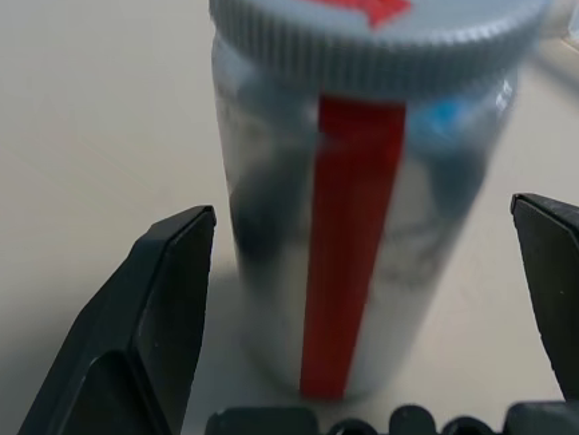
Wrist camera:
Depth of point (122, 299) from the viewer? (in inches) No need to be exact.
3 in

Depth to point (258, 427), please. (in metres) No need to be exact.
0.07 m

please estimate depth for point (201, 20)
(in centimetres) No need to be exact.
28 cm

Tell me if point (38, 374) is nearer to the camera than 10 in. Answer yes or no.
yes

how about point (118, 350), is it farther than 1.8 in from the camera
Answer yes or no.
yes

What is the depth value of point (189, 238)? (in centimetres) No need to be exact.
11 cm

